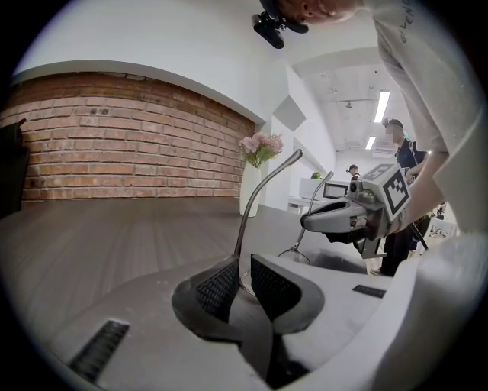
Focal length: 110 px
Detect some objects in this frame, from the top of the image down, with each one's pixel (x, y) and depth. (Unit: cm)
1. pink flower bouquet: [258, 149]; 35.7 cm
2. white vase: [251, 179]; 40.3 cm
3. computer monitor: [331, 191]; 113.2 cm

